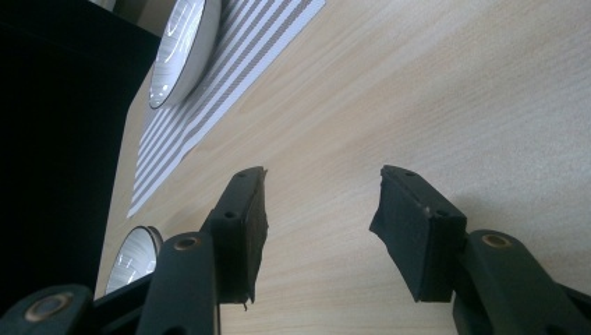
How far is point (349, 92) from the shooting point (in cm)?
16.7

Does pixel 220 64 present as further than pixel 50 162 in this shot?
No

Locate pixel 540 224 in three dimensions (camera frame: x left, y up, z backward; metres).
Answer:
(-0.075, -0.017, -0.092)

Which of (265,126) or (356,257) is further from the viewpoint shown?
(265,126)

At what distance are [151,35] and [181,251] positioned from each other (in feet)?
5.25

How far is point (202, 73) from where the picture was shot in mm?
341

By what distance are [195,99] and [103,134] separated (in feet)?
4.08

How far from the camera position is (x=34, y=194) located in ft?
3.73

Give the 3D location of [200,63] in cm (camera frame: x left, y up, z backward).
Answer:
(10.0, 11.0, -31.9)

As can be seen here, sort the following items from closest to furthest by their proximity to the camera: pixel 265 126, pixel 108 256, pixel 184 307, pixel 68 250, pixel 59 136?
pixel 184 307, pixel 265 126, pixel 108 256, pixel 68 250, pixel 59 136

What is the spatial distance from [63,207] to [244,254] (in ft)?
4.70

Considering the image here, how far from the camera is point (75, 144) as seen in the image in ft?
4.20

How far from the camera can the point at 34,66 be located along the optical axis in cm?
125.1

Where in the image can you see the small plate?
(181,49)

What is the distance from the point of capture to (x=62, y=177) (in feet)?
3.98

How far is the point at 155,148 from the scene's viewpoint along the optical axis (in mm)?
457

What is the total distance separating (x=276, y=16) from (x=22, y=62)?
59.19 inches

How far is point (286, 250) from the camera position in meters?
0.18
